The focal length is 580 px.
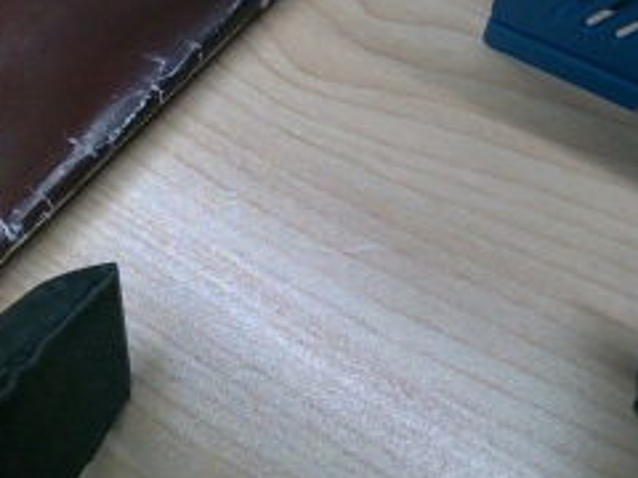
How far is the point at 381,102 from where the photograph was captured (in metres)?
0.128

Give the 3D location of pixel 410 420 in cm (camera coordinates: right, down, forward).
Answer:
(1.5, 3.1, 9.6)

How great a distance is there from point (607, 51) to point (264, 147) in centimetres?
7.5

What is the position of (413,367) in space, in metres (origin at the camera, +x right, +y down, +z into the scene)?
(0.016, 0.022, 0.100)

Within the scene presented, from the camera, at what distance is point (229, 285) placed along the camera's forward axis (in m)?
0.109

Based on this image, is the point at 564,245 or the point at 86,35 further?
the point at 86,35

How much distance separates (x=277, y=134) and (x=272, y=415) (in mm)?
59

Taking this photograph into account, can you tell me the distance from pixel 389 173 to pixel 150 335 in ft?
0.186

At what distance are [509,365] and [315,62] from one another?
80 millimetres

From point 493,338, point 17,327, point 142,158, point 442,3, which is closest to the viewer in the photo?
point 17,327

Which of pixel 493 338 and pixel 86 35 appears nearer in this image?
pixel 493 338

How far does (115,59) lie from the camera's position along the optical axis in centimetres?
12.8

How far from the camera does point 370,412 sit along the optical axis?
0.097 meters

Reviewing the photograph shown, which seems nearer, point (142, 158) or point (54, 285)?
point (54, 285)

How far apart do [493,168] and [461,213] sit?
13mm

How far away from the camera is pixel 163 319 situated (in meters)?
0.107

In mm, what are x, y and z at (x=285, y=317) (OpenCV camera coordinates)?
(-6, 14, 106)

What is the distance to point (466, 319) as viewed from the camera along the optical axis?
0.340 ft

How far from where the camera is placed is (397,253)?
0.110 m

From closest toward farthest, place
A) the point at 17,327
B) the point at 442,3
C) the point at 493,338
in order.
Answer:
1. the point at 17,327
2. the point at 493,338
3. the point at 442,3

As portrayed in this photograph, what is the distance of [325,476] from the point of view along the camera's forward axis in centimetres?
9.3

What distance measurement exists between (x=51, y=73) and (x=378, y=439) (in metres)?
0.102

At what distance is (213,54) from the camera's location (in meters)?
0.137
